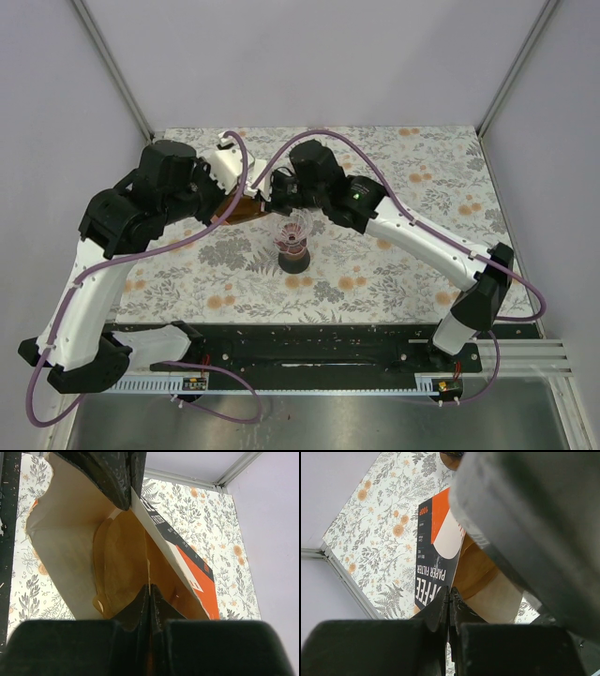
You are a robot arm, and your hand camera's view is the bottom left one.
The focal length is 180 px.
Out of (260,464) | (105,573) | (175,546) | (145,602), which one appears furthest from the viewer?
(260,464)

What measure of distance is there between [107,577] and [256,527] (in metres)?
0.646

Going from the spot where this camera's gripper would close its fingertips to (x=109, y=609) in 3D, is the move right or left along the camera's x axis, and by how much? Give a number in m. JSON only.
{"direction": "left", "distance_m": 0.028}

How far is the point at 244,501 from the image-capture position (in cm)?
67.2

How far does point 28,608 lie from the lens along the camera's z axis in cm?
37.1

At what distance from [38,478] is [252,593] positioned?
724 millimetres

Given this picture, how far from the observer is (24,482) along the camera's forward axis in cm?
43.3

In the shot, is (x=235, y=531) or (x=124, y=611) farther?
(x=235, y=531)

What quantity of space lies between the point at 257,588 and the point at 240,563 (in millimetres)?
102

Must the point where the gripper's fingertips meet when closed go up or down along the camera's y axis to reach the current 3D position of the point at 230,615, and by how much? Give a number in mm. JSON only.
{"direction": "down", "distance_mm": 135}

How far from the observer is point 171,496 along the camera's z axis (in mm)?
601

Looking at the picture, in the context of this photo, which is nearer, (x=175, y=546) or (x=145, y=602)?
(x=145, y=602)

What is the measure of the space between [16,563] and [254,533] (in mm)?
705

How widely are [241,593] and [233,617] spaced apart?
93 millimetres

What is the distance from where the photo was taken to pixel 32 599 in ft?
1.240

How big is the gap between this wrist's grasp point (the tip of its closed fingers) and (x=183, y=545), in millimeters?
63

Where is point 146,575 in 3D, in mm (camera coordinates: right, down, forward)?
(-4, 7, 138)

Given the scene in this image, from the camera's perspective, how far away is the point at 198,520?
2.033ft

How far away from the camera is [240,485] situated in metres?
0.686

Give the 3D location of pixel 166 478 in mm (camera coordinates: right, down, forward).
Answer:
(53, -307, 633)

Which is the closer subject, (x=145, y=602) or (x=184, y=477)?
(x=145, y=602)

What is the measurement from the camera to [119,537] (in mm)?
148

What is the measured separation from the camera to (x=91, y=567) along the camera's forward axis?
0.479 feet

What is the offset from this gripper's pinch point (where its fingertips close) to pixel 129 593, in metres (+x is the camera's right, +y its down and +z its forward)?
(-0.014, 0.001, -0.013)

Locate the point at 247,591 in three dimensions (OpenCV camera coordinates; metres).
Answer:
(0.326, 0.087, 0.621)

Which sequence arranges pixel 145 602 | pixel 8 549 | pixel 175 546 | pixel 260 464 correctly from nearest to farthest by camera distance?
1. pixel 145 602
2. pixel 175 546
3. pixel 8 549
4. pixel 260 464

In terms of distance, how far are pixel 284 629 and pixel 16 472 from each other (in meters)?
0.850
